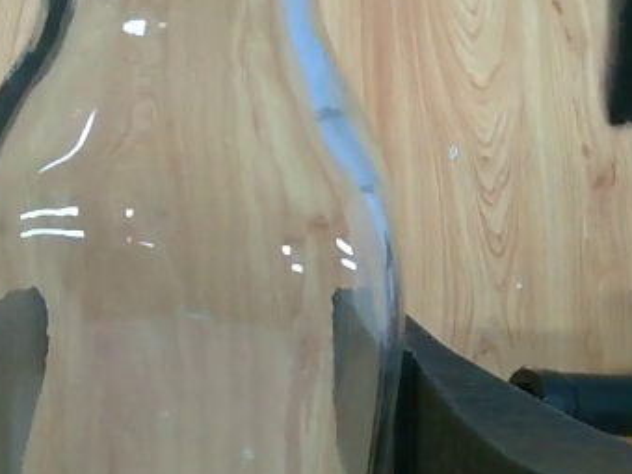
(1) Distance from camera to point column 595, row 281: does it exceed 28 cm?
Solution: yep
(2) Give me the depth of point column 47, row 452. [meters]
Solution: approximately 0.073 m
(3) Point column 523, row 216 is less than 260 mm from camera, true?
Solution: nope
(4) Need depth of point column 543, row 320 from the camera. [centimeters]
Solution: approximately 47.2 cm
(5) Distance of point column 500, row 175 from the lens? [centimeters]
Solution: approximately 48.1 cm
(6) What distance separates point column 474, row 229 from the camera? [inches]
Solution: approximately 18.3 in
